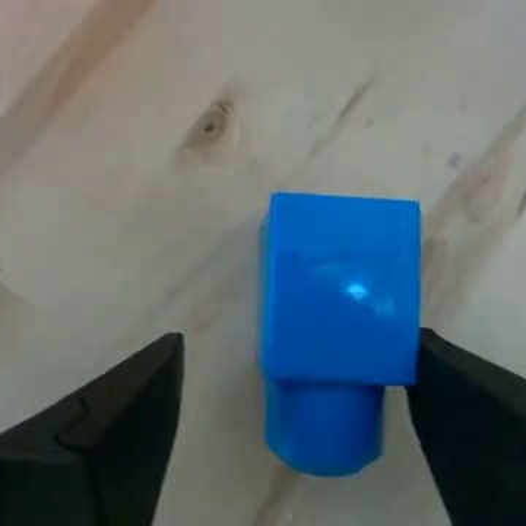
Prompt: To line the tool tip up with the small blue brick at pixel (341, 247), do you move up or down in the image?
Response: up

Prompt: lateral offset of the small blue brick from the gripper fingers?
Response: right 0.8 centimeters

